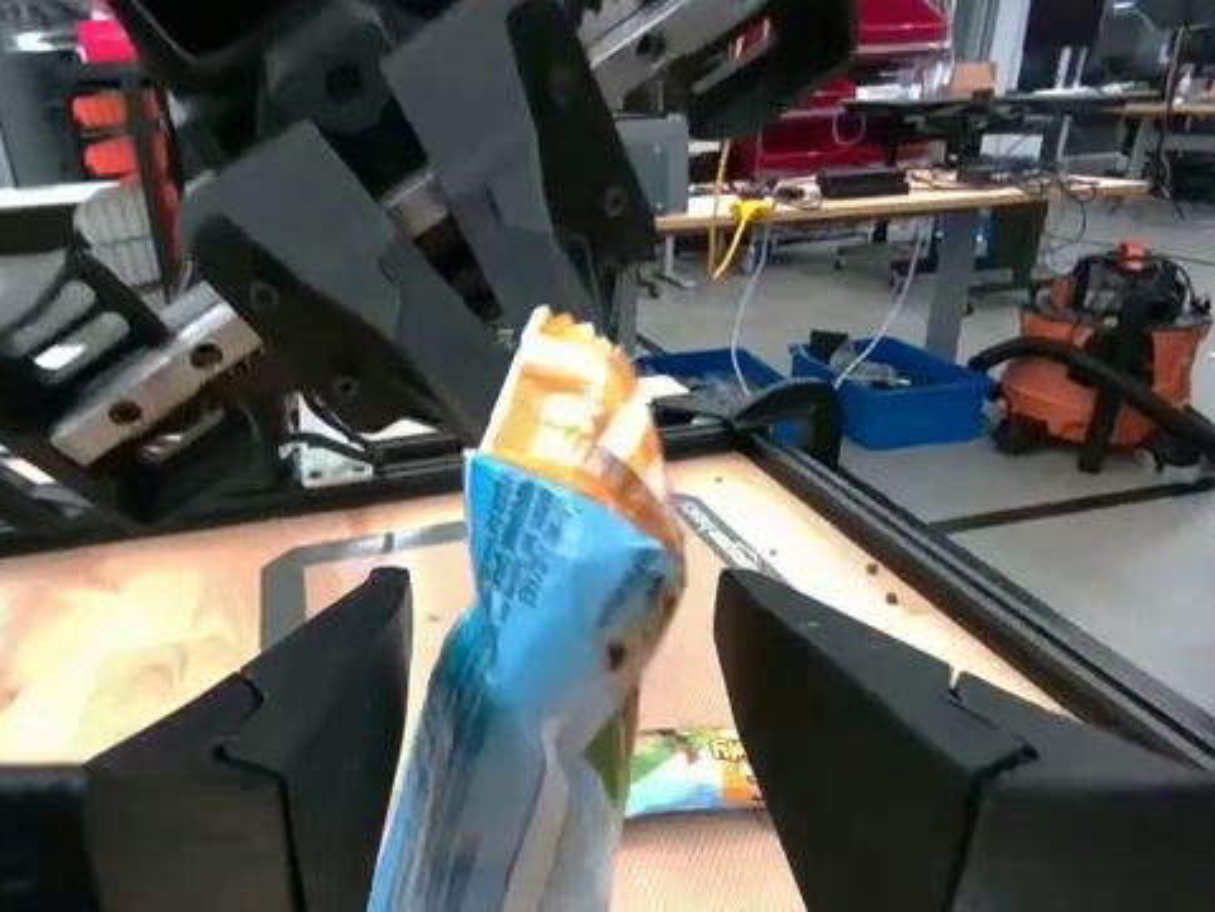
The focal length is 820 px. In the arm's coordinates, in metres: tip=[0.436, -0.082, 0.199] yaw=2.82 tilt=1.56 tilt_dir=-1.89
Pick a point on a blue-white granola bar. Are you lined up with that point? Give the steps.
Blue-white granola bar: pixel (545, 583)
Spot straight below the gripper: (567, 603)
Gap right in the picture ≈ -0.004 m
Gap up in the picture ≈ -0.023 m, after correcting for the viewing angle (in raw pixels, the point is above the landing spot)
Picture right, in the arm's axes = (cos(yaw), sin(yaw)) = (cos(2.82), sin(2.82)) = (-0.949, 0.316)
Picture up, in the arm's axes = (-sin(yaw), cos(yaw)) = (-0.316, -0.949)
Move = gap right × picture right + gap up × picture up = -0.004 × (-0.949, 0.316) + (-0.023) × (-0.316, -0.949) = (0.011, 0.021) m
Target = tip + move = (0.436, -0.082) + (0.011, 0.021) = (0.447, -0.061) m
Distance to move = √(0.011² + 0.021²) = 0.024 m
Lined up (within 0.02 m)? 0.024 ≥ 0.02, so no
